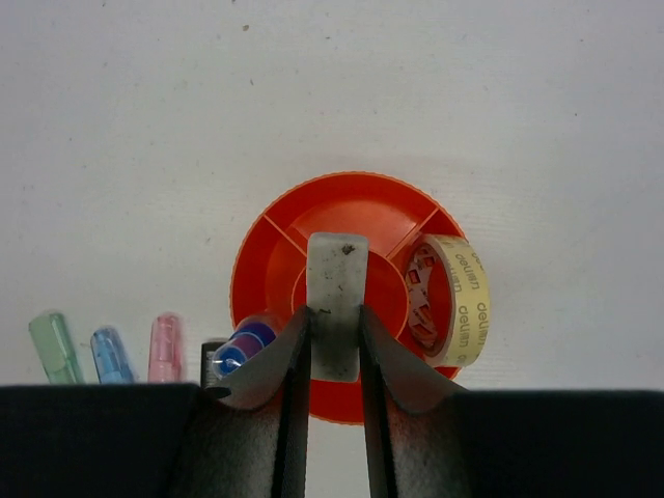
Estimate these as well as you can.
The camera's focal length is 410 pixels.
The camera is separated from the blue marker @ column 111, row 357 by 340 mm.
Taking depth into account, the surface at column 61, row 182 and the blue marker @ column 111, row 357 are 161 mm apart.
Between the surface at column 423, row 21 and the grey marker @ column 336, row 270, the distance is 283 mm.
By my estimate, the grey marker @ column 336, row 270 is 141 mm from the camera.
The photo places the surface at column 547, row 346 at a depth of 322 mm.
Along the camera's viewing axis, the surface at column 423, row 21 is 332 mm out.
